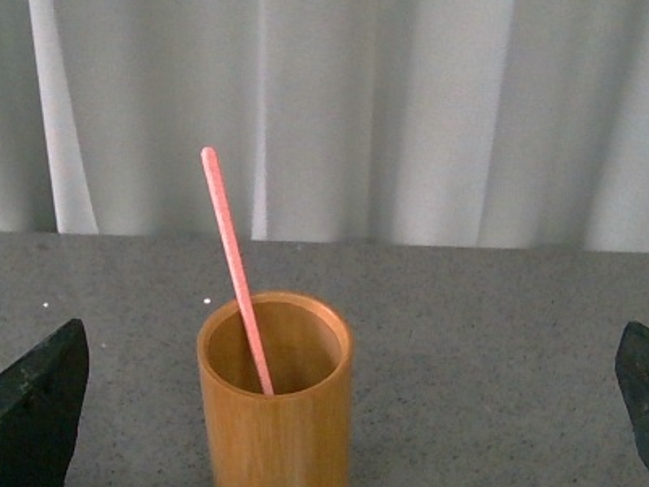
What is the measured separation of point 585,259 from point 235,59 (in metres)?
0.388

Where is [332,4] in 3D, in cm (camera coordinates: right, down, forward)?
(0.6, -19.7, 51.8)

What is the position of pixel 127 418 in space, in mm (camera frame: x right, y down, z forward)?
(-142, 125, 463)

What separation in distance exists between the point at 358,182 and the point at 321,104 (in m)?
0.100

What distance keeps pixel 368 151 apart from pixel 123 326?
0.279 m

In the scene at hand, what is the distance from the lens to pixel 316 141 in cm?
59.5

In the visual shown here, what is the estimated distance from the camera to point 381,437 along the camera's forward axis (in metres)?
0.457

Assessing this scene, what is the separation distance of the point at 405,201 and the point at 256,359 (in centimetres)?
32.1

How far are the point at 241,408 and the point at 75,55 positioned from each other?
0.365 m

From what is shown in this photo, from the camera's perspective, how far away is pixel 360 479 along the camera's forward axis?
16.88 inches

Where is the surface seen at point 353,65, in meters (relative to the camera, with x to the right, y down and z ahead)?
(0.025, -0.157, 0.559)

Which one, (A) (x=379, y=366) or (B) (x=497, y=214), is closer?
(A) (x=379, y=366)

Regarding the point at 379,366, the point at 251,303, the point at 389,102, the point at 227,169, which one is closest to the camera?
the point at 251,303

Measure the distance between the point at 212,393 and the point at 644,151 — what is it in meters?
0.475

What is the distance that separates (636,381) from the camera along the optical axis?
9.9 cm

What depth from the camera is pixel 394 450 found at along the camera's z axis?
449mm

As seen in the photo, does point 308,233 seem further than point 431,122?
Yes

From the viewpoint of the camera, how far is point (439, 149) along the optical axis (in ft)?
1.974

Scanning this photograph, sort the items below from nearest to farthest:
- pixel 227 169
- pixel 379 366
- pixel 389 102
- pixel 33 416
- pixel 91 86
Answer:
pixel 33 416 → pixel 379 366 → pixel 91 86 → pixel 389 102 → pixel 227 169

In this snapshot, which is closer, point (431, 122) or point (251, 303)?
point (251, 303)

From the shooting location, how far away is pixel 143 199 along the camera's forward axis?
64.1 centimetres

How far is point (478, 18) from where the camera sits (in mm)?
522

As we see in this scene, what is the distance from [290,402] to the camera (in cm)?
31.4
